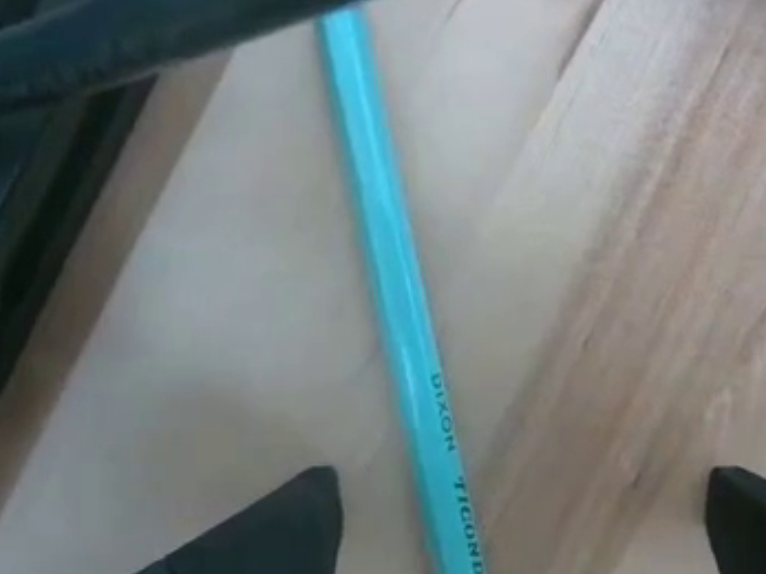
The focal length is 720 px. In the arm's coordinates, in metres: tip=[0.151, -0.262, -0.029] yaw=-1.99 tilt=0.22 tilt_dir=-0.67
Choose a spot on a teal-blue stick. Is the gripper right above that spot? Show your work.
Teal-blue stick: at (391, 254)
Going straight down, the gripper lands at: (523, 490)
Error right in the picture ≈ -0.019 m
Error up in the picture ≈ 0.035 m
Picture right, in the arm's axes = (cos(yaw), sin(yaw)) = (cos(-1.99), sin(-1.99)) = (-0.407, -0.913)
Picture up, in the arm's axes = (-sin(yaw), cos(yaw)) = (0.913, -0.407)
Move = error right × picture right + error up × picture up = -0.019 × (-0.407, -0.913) + 0.035 × (0.913, -0.407) = (0.040, 0.003) m
New position = tip + move = (0.151, -0.262) + (0.040, 0.003) = (0.191, -0.259) m
Distance to move = √(0.040² + 0.003²) = 0.040 m
Lined up (within 0.02 m)? 0.040 ≥ 0.02, so no
